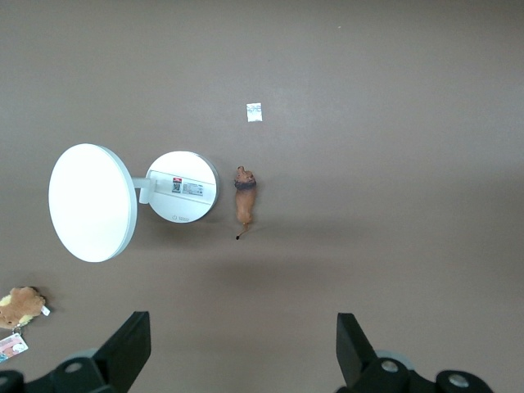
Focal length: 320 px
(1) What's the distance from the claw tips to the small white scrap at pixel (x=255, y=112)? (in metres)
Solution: 0.422 metres
